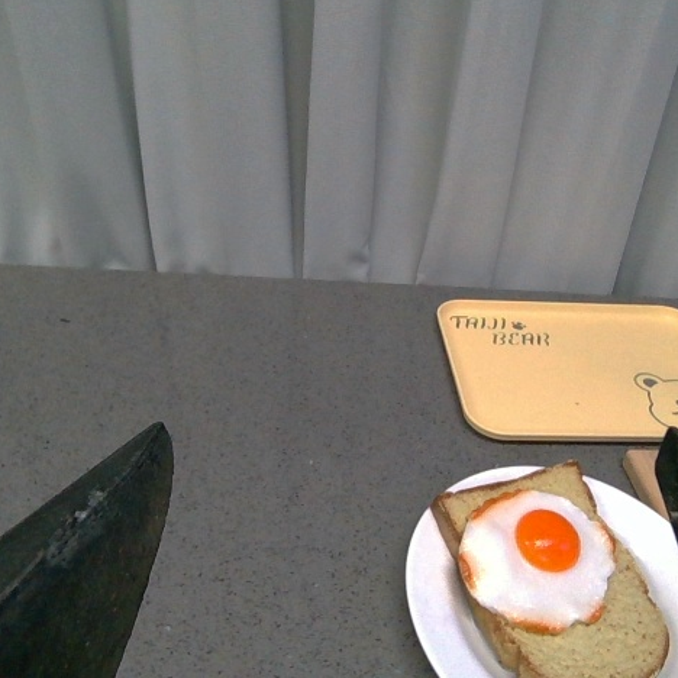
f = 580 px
Moving straight along its axis, the tool tip reaches the level of the plate at pixel (452,642) after 0.12 m.
Centering the claw on the bread at pixel (626,642) means moving it 0.14 m to the right and 0.24 m down.
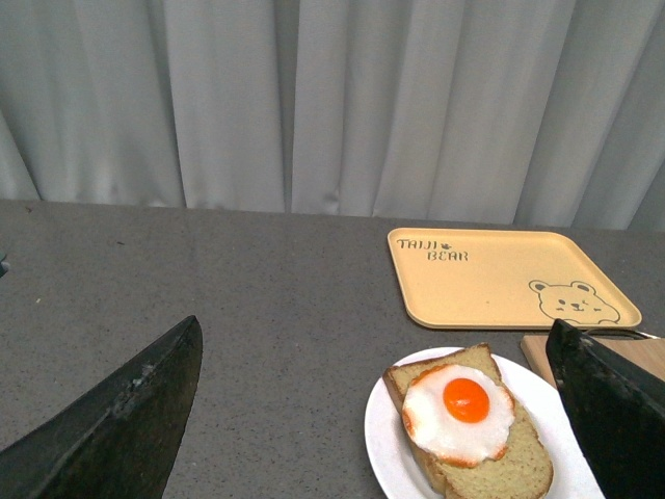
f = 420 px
Moving straight along its axis, the tool tip reaches the level of the bread at pixel (523,473) after 0.12 m.
Centering the claw on the bread at pixel (523,473) means moving it 0.14 m to the right and 0.24 m down.
